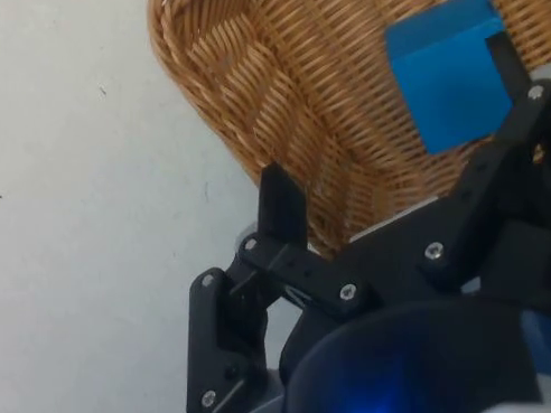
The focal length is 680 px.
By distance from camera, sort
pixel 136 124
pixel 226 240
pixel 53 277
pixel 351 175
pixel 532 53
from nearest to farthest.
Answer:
pixel 532 53 < pixel 351 175 < pixel 136 124 < pixel 226 240 < pixel 53 277

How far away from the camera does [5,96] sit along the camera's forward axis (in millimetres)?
416

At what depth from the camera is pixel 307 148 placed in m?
0.362

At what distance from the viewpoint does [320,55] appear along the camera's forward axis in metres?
0.353

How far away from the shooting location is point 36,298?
500mm

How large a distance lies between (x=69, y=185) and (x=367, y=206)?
194 millimetres

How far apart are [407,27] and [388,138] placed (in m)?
0.075

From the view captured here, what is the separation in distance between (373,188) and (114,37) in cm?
16.7

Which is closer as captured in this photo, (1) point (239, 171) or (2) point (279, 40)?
(2) point (279, 40)

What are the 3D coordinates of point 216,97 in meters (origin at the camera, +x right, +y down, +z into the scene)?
(-0.028, -0.051, 0.323)

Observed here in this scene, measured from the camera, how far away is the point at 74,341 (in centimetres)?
51.8

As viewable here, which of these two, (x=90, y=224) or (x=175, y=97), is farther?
(x=90, y=224)

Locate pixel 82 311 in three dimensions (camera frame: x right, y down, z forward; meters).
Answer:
(-0.139, 0.076, 0.501)

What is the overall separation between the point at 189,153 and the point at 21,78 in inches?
4.13

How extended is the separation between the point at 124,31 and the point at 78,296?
203mm

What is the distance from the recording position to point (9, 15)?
387 mm

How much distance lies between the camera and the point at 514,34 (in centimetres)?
33.5

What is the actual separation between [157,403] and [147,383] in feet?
0.072

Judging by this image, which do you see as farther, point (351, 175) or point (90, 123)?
point (90, 123)

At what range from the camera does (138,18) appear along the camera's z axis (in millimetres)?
375

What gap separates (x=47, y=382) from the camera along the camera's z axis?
1.794 feet

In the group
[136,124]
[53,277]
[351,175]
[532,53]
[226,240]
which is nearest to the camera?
[532,53]

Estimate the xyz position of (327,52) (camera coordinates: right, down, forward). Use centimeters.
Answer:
(2.7, -8.0, 35.1)
